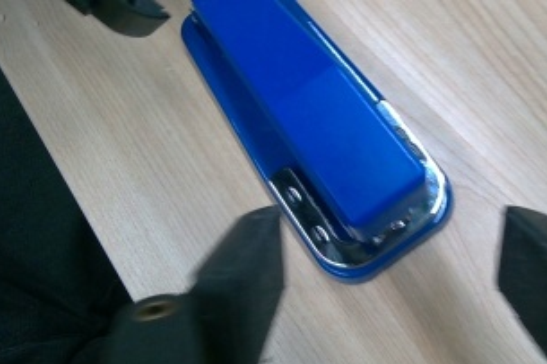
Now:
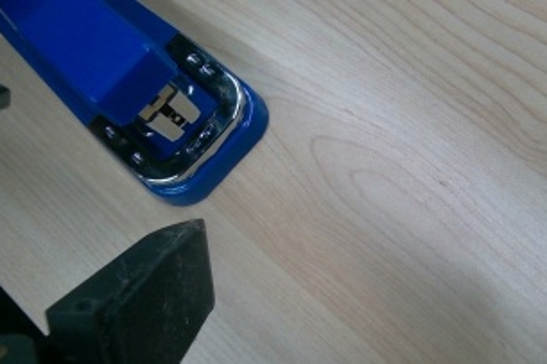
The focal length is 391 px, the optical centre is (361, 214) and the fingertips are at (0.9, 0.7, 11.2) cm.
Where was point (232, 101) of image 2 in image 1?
[433, 195]
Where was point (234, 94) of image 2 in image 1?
[436, 188]
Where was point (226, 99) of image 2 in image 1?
[429, 193]
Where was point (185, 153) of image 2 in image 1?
[372, 242]
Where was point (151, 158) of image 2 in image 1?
[333, 237]
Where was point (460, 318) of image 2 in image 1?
out of view
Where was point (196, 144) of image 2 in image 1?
[384, 234]
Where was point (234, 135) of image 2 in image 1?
[422, 228]
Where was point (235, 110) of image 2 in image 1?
[434, 205]
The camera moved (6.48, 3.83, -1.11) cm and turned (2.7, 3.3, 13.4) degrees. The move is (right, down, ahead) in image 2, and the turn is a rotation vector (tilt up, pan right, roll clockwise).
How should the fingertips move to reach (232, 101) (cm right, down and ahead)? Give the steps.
In image 1: (433, 195)
Lens distortion: small
Corrected for the turn = (433, 195) rotated by (-2.7, -3.3, -13.4) degrees = (406, 200)
Parallax in x = 406 - 232 = 174 px
Pixels from centre = 406 - 361 = 45 px
Depth = (focal length * move right - pixels from centre * move ahead) / parallax = (391 * 6.48 - 45 * (-1.11)) / 174 = (2533.68 - (-49.95)) / 174 = 2583.63 / 174 = 14.8 cm
Right of the camera = (x - centre x) * depth / focal length = (232 - 361) * 14.8 / 391 = -4.9 cm
Down from the camera = (y - centre y) * depth / focal length = (101 - 214) * 14.8 / 391 = -4.3 cm
From the fingertips = (right, down, depth) - fingertips = (-4.9, -4.3, 14.8) - (0.9, 0.7, 11.2) = (-5.8, -5.0, 3.6) cm
Between the fingers? no
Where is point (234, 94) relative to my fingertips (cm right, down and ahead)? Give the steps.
In image 1: (436, 188)
Lens distortion: small
Corrected for the turn = (436, 188) rotated by (-2.7, -3.3, -13.4) degrees = (407, 193)
Parallax in x = 407 - 234 = 173 px
Pixels from centre = 407 - 361 = 46 px
Depth = (focal length * move right - pixels from centre * move ahead) / parallax = (391 * 6.48 - 46 * (-1.11)) / 173 = (2533.68 - (-51.06)) / 173 = 2584.74 / 173 = 14.9 cm
Right of the camera = (x - centre x) * depth / focal length = (234 - 361) * 14.9 / 391 = -4.8 cm
Down from the camera = (y - centre y) * depth / focal length = (94 - 214) * 14.9 / 391 = -4.6 cm
From the fingertips = (right, down, depth) - fingertips = (-4.8, -4.6, 14.9) - (0.9, 0.7, 11.2) = (-5.7, -5.3, 3.7) cm
Between the fingers? no
